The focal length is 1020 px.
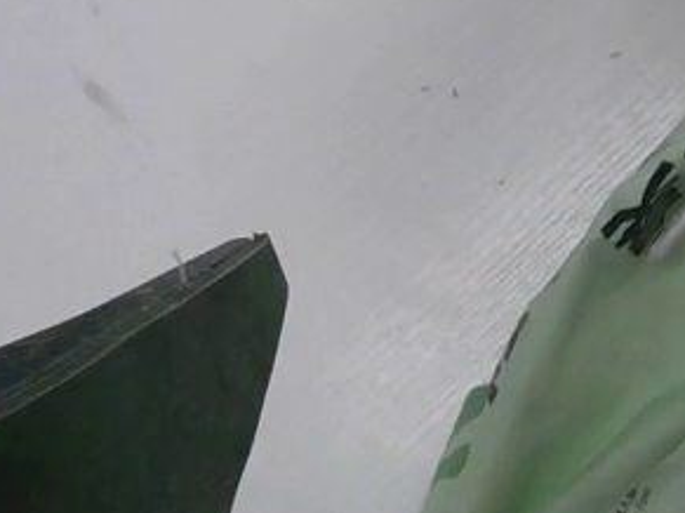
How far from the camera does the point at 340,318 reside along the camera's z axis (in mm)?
415

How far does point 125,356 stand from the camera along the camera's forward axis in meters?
0.113

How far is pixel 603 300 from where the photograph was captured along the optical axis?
0.225 meters

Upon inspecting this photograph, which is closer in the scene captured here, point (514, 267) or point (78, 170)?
point (514, 267)

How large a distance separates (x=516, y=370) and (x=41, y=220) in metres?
0.290

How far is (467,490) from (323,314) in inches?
7.86

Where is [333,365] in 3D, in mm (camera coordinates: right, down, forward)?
(-1, 42, 415)

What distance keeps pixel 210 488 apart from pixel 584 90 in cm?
28.5

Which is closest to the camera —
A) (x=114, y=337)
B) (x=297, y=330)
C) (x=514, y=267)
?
(x=114, y=337)

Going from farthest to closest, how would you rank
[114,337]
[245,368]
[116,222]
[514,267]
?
[116,222], [514,267], [245,368], [114,337]

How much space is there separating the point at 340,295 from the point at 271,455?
0.066m

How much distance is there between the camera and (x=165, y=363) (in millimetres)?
122

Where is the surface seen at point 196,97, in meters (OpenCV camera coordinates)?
(-0.057, -0.065, 0.439)

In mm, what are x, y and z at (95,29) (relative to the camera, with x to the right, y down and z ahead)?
(-100, -96, 456)

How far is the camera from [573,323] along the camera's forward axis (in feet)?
0.724

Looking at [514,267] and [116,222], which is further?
[116,222]

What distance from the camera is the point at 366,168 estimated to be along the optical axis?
413mm

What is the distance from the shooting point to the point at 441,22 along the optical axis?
15.91 inches

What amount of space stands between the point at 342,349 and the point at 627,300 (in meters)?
0.195

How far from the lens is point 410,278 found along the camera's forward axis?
405mm

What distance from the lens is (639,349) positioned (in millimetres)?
238

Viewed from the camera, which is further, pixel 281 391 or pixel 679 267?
pixel 281 391
